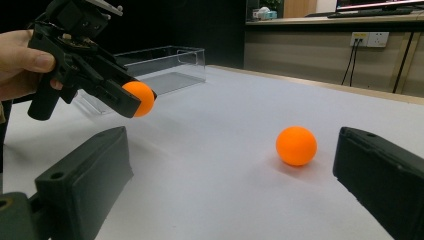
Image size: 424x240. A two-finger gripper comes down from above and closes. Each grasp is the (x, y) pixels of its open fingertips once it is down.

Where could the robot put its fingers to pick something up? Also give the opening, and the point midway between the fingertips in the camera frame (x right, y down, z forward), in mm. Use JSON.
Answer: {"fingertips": [[260, 155], [329, 158]], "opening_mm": 68, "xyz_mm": [86, 38, 225]}

